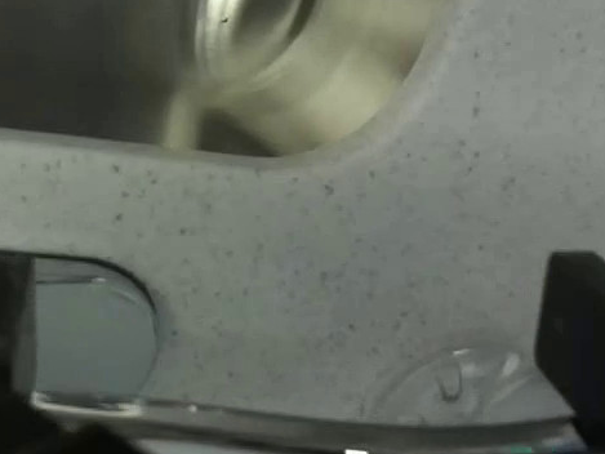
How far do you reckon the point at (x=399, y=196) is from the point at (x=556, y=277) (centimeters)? 14.7
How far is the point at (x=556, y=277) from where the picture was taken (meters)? 0.168
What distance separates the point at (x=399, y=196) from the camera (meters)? 0.313
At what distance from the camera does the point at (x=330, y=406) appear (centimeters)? 35.2
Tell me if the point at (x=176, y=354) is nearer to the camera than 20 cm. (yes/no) No
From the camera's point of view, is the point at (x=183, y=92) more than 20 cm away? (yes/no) Yes
